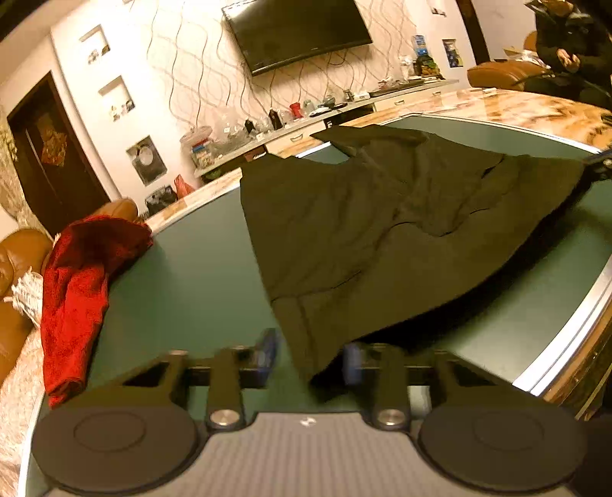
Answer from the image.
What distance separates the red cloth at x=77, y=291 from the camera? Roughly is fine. 0.4 m
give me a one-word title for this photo laundry
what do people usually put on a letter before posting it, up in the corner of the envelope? a postage stamp
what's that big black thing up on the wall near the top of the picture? it's a flat-screen tv.
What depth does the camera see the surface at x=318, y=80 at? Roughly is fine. 2.0 m
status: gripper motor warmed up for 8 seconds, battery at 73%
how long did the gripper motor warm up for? 8 seconds
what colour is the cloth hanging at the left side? bright red
